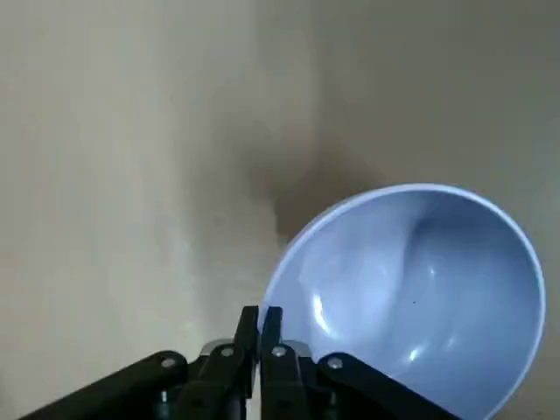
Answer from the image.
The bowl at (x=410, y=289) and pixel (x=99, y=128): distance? They're about 19.0 centimetres apart.
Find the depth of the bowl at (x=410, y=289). The camera is 17.3 centimetres from the bowl at (x=410, y=289).
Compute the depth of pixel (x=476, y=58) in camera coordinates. It's 16.9 centimetres away.
